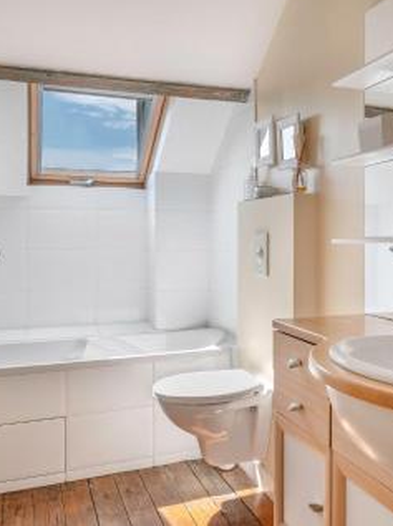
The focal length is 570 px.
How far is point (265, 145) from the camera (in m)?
2.802
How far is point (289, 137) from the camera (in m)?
2.584
